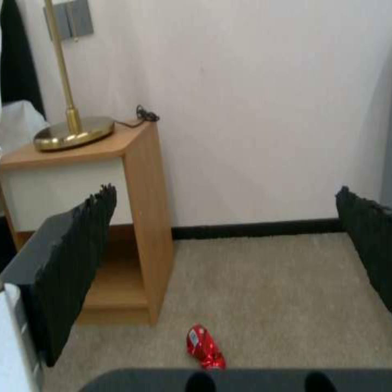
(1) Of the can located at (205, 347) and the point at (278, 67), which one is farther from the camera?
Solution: point at (278, 67)
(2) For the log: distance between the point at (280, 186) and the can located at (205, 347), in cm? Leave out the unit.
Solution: 57
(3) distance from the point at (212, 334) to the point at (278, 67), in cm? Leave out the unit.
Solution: 70
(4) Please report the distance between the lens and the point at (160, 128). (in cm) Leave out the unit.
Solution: 104
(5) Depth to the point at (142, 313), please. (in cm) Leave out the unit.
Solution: 85
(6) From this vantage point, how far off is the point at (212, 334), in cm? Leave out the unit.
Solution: 79
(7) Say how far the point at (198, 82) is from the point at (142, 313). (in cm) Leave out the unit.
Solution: 63
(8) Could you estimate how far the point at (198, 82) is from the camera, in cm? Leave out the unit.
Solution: 97
